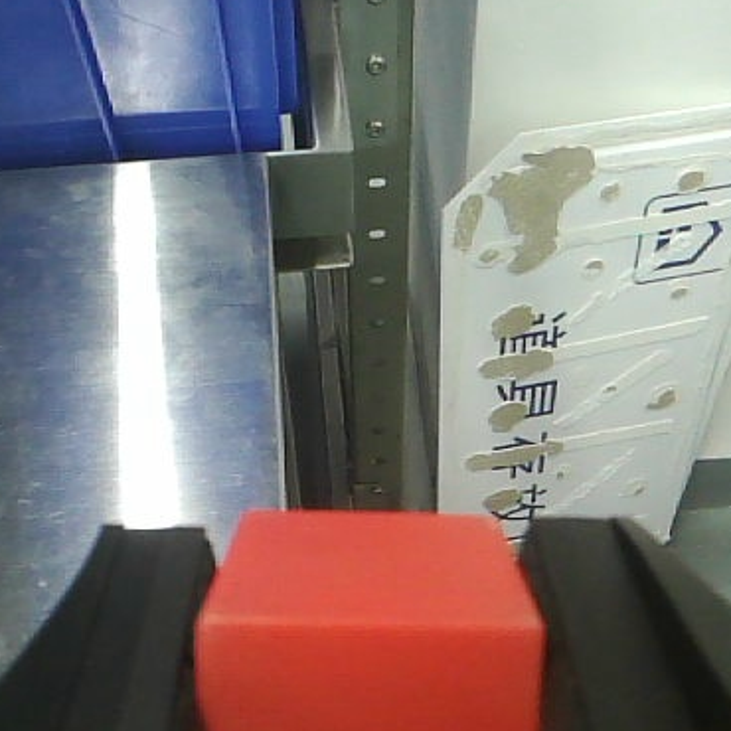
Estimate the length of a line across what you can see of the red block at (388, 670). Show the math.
Actual size ≈ 3.1 cm
Endpoints: (196, 670), (540, 670)
Size in pixels = 540 - 196 = 344 px
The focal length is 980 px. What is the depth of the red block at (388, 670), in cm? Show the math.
Distance = focal length * actual size / size in pixels = 980 * 3.1 / 344 = 8.8 cm
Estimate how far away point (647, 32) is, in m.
0.736
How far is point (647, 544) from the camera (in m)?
0.100
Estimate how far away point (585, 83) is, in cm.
75.9
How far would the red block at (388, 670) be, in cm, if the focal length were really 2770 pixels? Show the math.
Distance = focal length * actual size / size in pixels = 2770 * 3.1 / 344 = 25.0 cm
